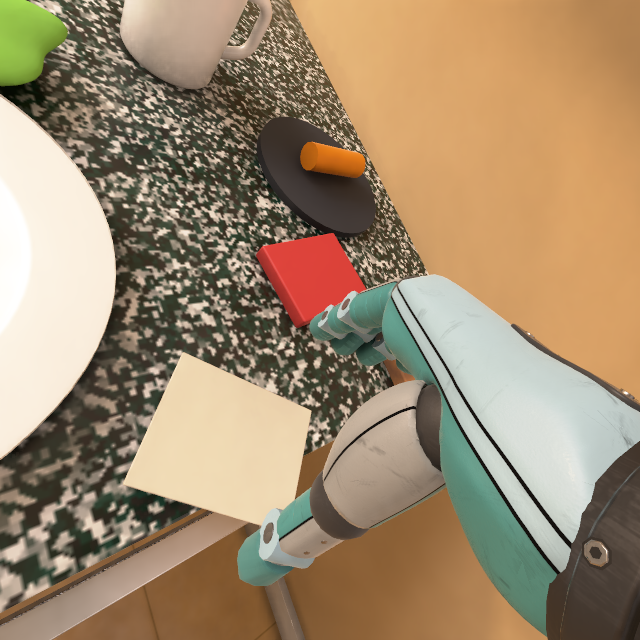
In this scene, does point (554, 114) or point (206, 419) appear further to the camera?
point (554, 114)

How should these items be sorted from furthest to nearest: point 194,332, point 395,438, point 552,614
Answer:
point 194,332, point 395,438, point 552,614

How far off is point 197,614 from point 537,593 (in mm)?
1171

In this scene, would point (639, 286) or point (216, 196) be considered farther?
point (639, 286)

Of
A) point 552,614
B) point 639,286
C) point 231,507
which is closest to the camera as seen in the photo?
point 552,614

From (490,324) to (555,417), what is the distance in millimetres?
37

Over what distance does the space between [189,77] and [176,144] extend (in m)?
0.07

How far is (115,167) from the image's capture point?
0.27 m

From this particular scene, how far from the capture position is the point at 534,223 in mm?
465

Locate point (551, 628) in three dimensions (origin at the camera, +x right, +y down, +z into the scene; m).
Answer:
(0.037, 0.050, 0.061)

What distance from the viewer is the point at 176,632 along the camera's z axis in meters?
0.91

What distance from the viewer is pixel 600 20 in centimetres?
39.4

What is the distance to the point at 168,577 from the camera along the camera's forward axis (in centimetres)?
94.6

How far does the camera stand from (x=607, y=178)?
1.340 feet

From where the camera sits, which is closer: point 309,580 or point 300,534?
point 300,534

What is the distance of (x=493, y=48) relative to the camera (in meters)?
0.47

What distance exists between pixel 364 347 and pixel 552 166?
1.246ft

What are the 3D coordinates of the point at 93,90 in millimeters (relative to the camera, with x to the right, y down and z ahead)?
(-169, -172, 285)

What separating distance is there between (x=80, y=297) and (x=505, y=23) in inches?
21.74

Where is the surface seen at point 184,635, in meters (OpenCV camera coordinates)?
(-0.326, 0.759, 0.916)

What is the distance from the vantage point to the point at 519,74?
0.45 m

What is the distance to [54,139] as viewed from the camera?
250mm

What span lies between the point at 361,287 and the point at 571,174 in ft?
0.96
